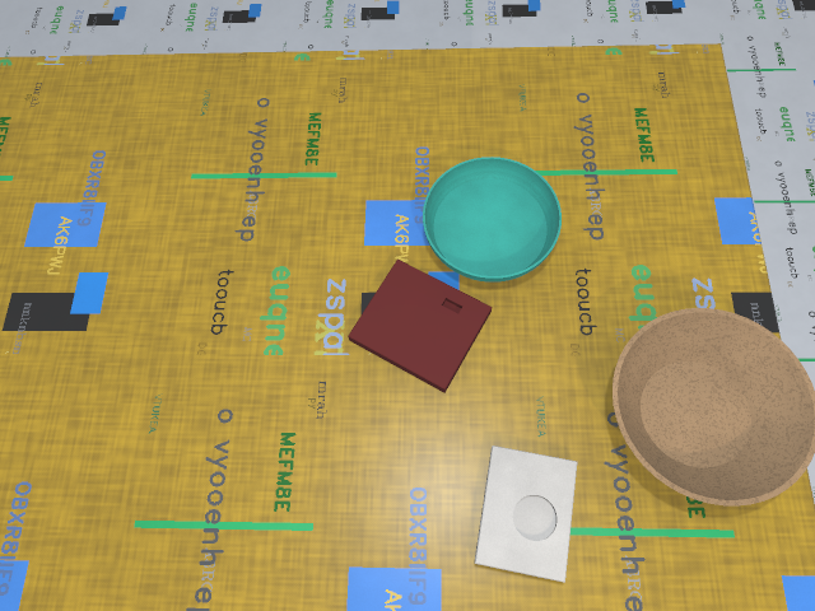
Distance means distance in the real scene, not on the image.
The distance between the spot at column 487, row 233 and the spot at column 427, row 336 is 86 mm.
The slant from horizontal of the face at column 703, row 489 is 57°.
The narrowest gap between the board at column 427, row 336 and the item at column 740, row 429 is 85 mm.
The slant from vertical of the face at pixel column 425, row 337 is 90°.
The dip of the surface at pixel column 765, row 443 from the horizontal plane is 52°.
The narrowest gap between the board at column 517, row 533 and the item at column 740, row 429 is 32 mm.
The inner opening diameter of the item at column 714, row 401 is 107 mm.
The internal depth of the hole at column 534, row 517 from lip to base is 4 mm.
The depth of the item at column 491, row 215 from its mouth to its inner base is 16 mm.
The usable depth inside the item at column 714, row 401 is 30 mm.
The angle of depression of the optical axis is 68°.
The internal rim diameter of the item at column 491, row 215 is 88 mm.
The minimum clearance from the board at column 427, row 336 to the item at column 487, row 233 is 9 mm.
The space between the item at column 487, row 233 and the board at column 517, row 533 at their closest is 104 mm.
